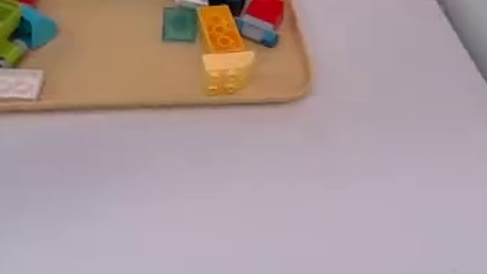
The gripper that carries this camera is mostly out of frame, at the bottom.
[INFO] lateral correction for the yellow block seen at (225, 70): left
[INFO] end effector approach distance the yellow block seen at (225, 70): 15 inches
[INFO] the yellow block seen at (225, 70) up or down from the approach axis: down
